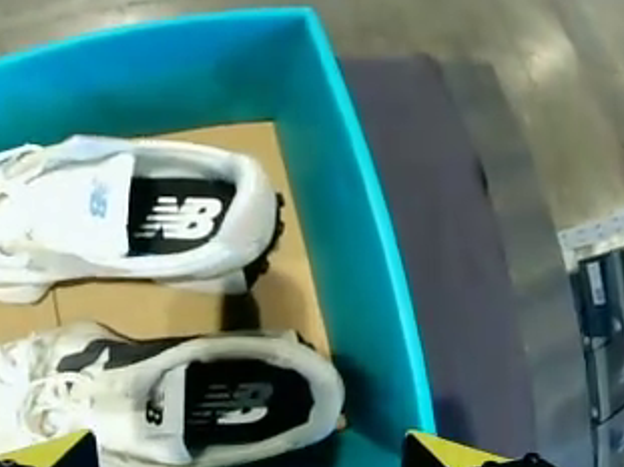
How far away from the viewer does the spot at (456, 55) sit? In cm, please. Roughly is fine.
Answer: 157
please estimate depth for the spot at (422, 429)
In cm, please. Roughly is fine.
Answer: 20
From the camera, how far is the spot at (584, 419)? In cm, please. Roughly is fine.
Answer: 41
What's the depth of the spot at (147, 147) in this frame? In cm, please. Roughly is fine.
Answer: 24
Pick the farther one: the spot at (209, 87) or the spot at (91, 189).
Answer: spot at (209, 87)
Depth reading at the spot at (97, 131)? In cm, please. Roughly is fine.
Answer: 30
